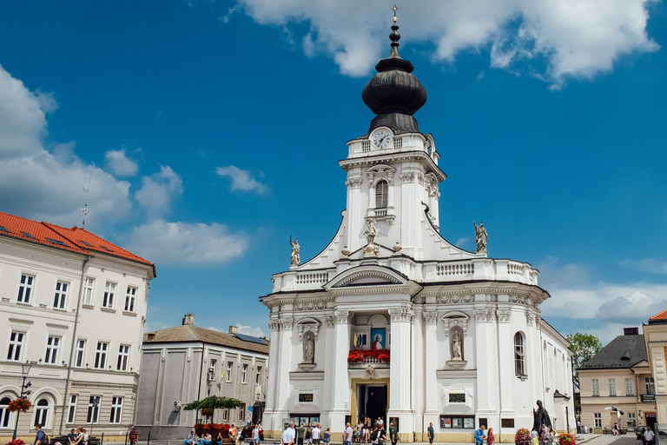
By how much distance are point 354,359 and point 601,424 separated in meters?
37.4

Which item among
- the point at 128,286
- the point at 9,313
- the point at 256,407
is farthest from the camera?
the point at 256,407

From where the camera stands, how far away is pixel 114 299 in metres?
38.1

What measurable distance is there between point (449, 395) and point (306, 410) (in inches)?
333

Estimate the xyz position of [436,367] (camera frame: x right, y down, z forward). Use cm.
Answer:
(581, 817, 3647)

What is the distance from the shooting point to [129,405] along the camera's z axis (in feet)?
126

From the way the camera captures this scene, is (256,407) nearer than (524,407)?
No

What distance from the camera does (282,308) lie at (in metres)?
40.5

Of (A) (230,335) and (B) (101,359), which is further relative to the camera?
(A) (230,335)

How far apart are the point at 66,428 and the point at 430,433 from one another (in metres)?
19.2

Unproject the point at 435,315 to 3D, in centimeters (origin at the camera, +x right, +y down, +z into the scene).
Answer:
(587, 537, 3716)

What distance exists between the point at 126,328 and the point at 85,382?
13.2ft

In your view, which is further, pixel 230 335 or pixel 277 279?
pixel 230 335

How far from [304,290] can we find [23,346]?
52.0 feet

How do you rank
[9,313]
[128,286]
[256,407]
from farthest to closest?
1. [256,407]
2. [128,286]
3. [9,313]

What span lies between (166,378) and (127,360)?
492 inches

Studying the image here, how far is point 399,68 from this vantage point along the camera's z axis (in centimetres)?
4475

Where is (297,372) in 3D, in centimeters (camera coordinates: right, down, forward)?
(-216, 900, 3878)

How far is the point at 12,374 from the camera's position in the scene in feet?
107

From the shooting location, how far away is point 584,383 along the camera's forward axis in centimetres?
6412

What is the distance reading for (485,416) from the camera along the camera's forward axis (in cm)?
3434

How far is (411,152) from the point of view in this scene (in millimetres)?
40469

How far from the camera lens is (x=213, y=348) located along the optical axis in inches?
2031
